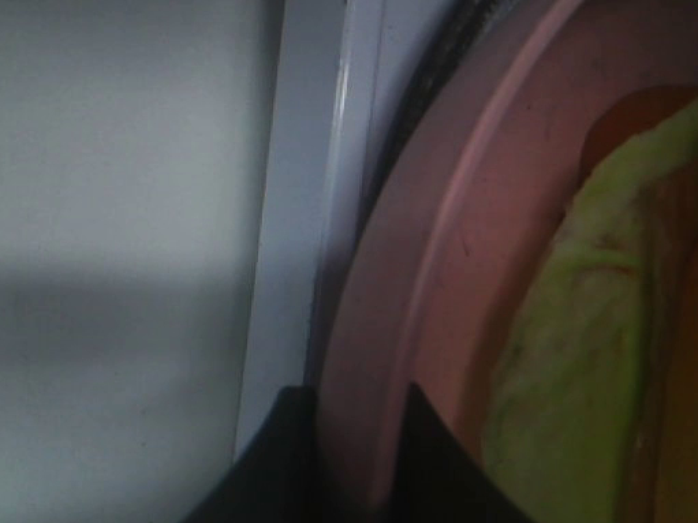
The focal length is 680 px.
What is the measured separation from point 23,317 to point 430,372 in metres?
0.091

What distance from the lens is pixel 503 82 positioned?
0.100 meters

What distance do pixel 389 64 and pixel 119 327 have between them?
8.8 centimetres

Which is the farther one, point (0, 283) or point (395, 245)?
point (0, 283)

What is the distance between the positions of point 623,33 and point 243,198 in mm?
97

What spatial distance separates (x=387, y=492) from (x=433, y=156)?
0.049m

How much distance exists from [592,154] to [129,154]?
106 millimetres

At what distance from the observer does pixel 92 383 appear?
163mm

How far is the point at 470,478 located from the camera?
8.6 cm

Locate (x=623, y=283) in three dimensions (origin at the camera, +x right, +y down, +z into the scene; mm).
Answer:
(59, 5, 147)

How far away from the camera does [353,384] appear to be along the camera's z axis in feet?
0.322

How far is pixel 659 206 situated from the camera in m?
0.146

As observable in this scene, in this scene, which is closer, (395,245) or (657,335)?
(395,245)

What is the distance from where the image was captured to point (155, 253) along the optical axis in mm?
167

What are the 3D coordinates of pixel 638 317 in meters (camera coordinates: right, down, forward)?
(0.062, 0.012, 0.147)

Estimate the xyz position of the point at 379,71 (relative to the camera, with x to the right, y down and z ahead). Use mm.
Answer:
(6, -41, 146)

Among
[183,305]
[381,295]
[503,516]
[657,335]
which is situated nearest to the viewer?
[503,516]

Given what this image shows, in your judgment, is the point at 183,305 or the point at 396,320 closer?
the point at 396,320

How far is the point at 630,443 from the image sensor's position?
0.147 metres

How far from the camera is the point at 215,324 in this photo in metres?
0.177

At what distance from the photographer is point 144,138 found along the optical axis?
0.162m

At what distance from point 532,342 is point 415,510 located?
74 mm

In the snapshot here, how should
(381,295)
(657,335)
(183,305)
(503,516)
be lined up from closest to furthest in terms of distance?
(503,516) → (381,295) → (657,335) → (183,305)
